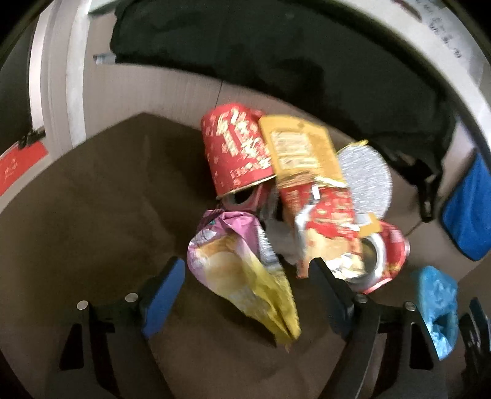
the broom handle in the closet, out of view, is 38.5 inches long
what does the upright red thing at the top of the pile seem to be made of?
thin metal, like a drink can
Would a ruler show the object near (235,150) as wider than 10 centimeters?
No.
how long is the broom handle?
38.5 inches
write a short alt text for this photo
gripper above a pile of cans and crumpled wrappers
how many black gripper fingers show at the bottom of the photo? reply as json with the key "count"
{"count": 2}
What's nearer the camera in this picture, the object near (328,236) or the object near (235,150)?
object near (328,236)
